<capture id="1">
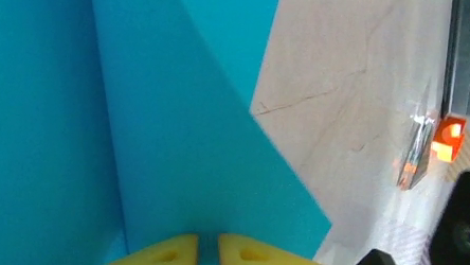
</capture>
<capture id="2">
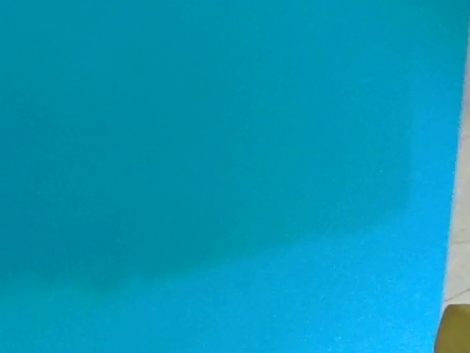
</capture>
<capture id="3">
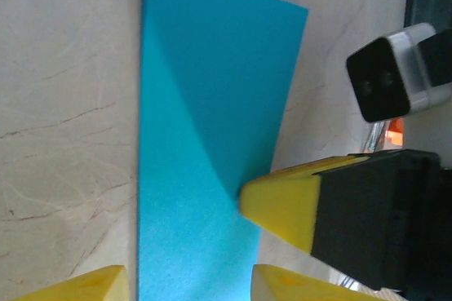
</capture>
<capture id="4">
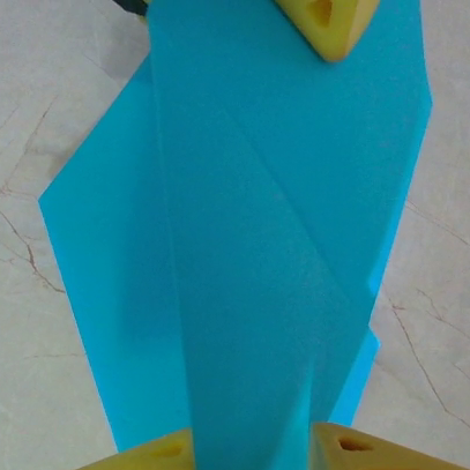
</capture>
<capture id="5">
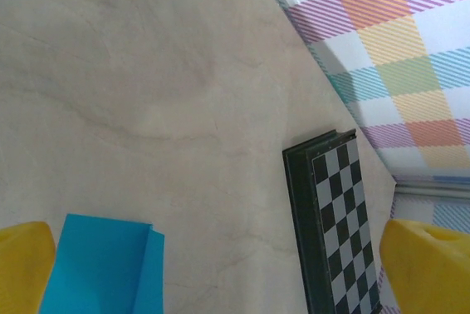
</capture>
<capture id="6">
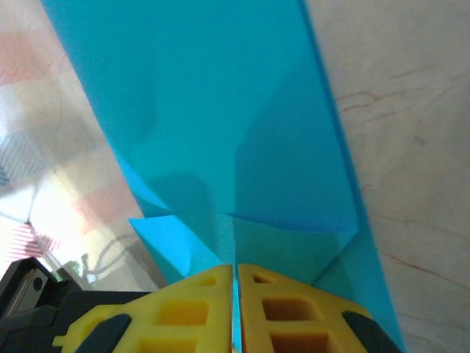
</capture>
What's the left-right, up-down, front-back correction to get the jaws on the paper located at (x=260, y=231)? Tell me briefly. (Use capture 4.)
Approximately 0.0 cm left, 4.2 cm up and 1.4 cm forward.
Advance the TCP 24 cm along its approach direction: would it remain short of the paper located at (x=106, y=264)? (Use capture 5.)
no
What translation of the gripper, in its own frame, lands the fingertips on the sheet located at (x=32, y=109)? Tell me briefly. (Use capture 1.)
Should be 3.2 cm left, 3.8 cm up and 0.2 cm back.
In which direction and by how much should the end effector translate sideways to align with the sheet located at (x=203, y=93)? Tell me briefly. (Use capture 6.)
0.8 cm left, roughly.
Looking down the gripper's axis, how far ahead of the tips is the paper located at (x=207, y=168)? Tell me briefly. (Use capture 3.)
Looks like 5.2 cm.
